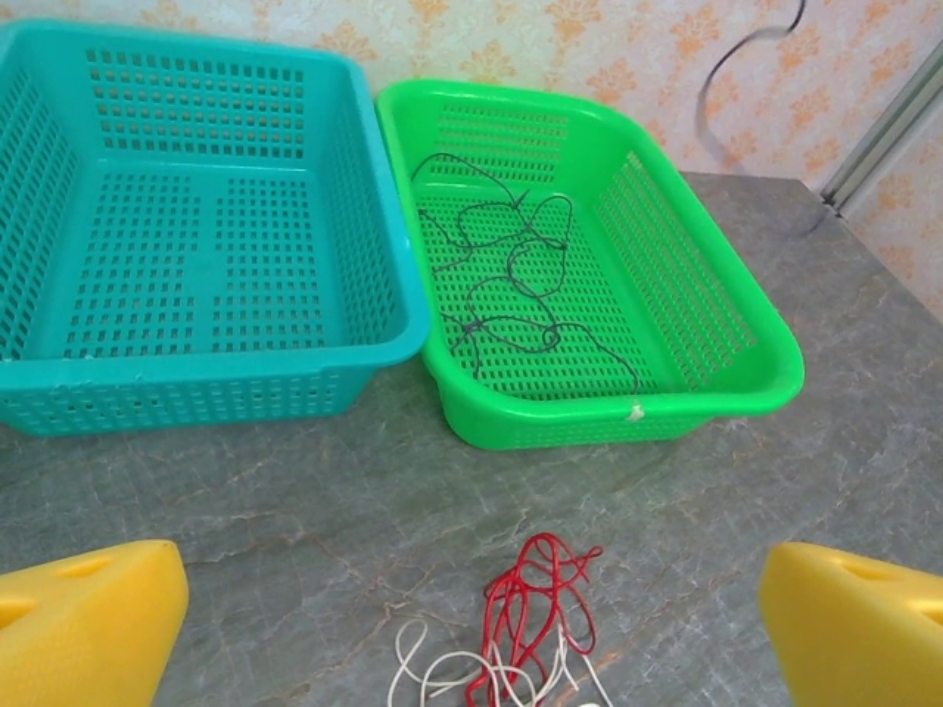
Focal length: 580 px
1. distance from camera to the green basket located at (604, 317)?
~51.0 centimeters
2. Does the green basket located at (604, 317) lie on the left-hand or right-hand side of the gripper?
Right
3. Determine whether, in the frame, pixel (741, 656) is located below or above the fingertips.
Below
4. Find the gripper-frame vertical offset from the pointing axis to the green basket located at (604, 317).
12.0 centimeters down
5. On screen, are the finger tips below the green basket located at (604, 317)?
Yes
